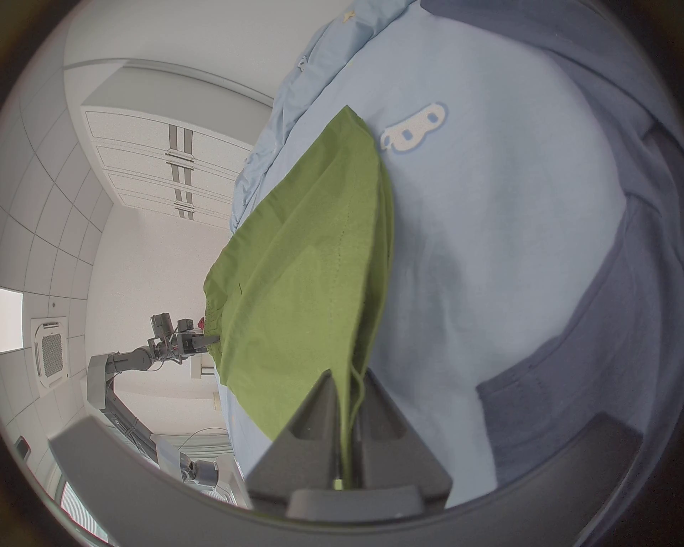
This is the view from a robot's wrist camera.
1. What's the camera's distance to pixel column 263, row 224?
approximately 20.9 cm
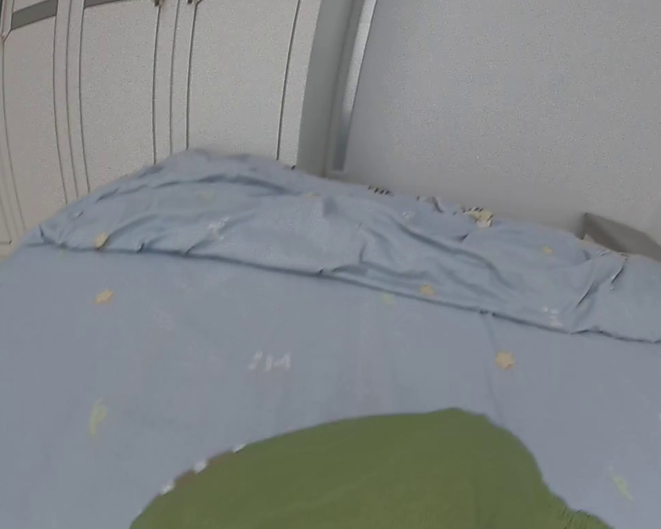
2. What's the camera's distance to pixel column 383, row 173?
approximately 159.0 cm
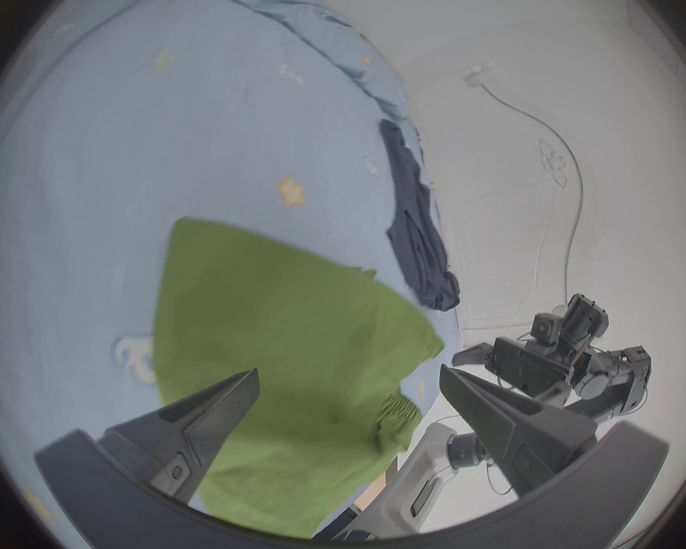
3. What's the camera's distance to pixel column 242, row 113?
approximately 16.8 cm
